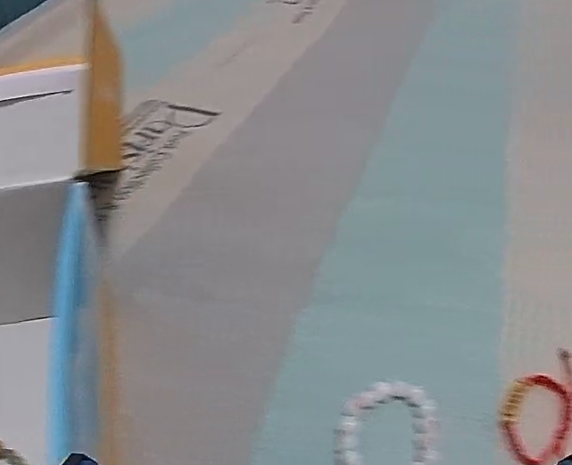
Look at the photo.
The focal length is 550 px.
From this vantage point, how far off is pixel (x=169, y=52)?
75.6 centimeters.
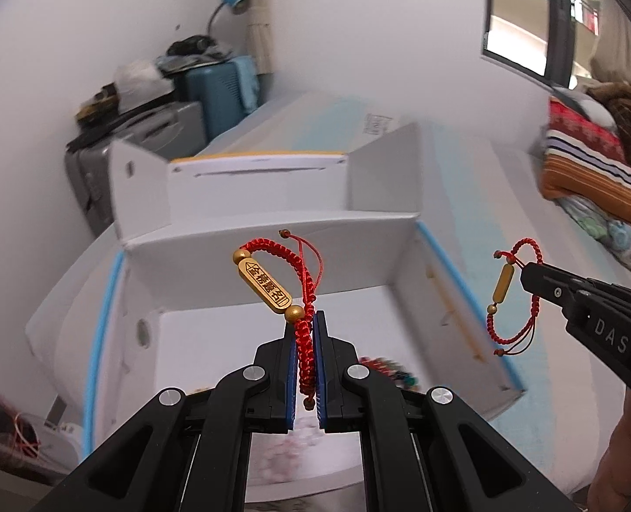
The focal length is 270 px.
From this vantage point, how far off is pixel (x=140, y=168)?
28.5 centimeters.
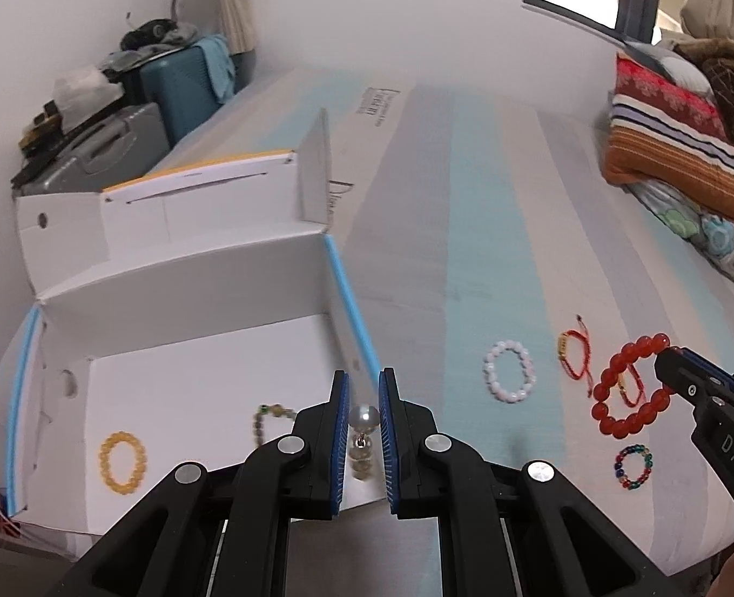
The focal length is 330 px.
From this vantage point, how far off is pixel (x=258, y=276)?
31.5 centimeters.
